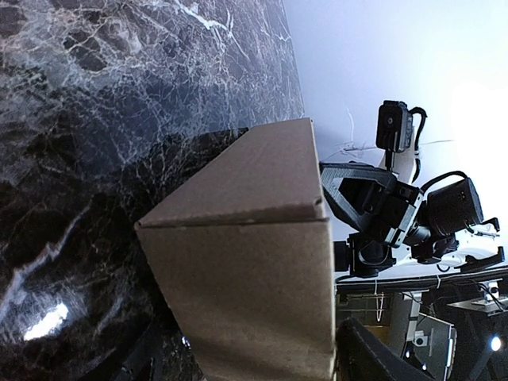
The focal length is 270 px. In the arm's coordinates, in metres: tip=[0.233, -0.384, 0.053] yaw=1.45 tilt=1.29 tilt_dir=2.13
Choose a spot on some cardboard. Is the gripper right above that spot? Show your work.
Cardboard: at (236, 242)
Where the gripper would land: (164, 323)
Gap right in the image ≈ -0.033 m (as if seen from straight overhead; perspective puts the point's pixel right of the landing spot)
Gap up in the image ≈ 0.035 m
Image right, in the arm's axes = (cos(yaw), sin(yaw)) = (cos(1.45), sin(1.45)) = (0.121, 0.993)
Image up, in the arm's axes = (-sin(yaw), cos(yaw)) = (-0.993, 0.121)
Move = gap right × image right + gap up × image up = -0.033 × (0.121, 0.993) + 0.035 × (-0.993, 0.121) = (-0.039, -0.029) m
New position = tip + move = (0.233, -0.384) + (-0.039, -0.029) = (0.194, -0.413) m
Length of the move = √((-0.039)² + (-0.029)²) = 0.049 m
Lined up (within 0.02 m)? 0.049 ≥ 0.02, so no
